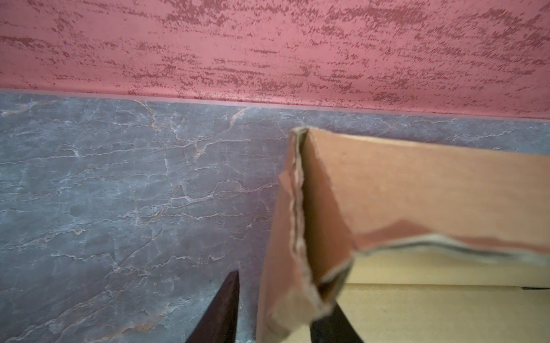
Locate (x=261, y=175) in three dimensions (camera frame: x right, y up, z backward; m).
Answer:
(-0.014, -0.007, -0.242)

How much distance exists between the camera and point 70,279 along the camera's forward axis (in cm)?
16.7

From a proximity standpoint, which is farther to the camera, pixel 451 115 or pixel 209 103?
pixel 451 115

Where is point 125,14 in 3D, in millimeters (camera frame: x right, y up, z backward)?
(-172, 169, -224)

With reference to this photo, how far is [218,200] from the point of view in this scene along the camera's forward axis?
0.720 ft

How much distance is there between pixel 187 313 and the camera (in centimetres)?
16.4

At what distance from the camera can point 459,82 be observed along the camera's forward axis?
326 mm

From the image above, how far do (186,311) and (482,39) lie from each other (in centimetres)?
47.7

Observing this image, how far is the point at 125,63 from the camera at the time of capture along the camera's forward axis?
0.889 ft

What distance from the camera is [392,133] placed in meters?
0.310

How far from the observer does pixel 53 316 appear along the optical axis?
0.153 m

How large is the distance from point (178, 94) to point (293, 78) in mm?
188

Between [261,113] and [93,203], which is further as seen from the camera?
[261,113]

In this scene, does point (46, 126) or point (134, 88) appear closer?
point (46, 126)

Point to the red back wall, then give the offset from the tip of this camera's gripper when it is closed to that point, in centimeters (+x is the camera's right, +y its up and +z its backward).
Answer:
(268, 45), offset (-0.6, 20.8, -16.4)

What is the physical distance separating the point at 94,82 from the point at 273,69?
0.893 feet

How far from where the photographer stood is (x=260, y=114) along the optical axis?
0.973 ft

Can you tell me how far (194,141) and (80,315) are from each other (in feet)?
0.608
